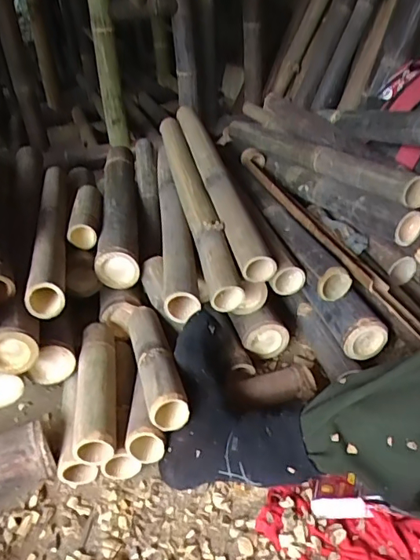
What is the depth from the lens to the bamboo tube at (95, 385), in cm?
72.6
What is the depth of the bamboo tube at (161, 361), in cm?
71.5
